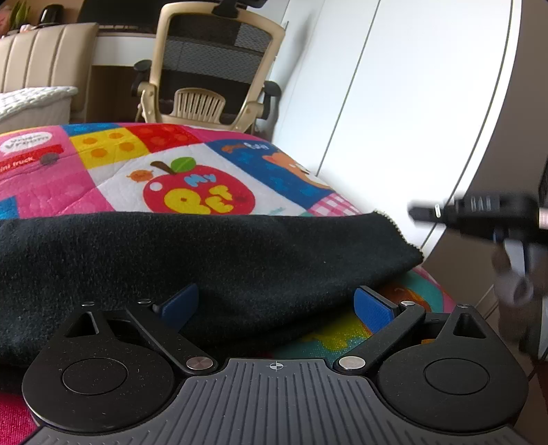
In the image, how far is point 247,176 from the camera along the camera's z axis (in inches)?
13.56

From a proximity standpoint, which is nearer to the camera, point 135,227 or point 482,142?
point 135,227

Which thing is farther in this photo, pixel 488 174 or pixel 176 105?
pixel 176 105

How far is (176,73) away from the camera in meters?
0.83

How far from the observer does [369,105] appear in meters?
0.49

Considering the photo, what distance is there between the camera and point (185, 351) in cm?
6.6

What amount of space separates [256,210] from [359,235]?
0.11 metres

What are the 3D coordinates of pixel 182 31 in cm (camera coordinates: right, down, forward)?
(-32.2, -67.8, 70.1)

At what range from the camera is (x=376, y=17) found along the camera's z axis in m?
0.44

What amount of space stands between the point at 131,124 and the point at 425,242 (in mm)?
503

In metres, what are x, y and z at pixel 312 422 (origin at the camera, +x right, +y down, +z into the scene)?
(0.008, 0.041, 0.041)

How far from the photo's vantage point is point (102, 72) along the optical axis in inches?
37.15

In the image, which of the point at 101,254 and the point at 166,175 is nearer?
the point at 101,254

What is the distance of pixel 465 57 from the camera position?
255mm

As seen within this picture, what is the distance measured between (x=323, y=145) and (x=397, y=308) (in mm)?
623

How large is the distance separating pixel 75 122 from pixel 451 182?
4.730 feet

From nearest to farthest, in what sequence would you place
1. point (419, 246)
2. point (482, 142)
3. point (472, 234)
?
point (472, 234)
point (482, 142)
point (419, 246)

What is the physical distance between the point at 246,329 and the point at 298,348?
39mm

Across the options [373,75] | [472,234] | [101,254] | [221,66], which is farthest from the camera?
[221,66]

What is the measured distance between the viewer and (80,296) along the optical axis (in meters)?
0.10

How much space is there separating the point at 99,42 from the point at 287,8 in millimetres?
961

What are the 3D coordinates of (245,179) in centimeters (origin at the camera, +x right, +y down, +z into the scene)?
(-3.7, -5.6, 33.5)

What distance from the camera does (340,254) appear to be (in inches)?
7.93
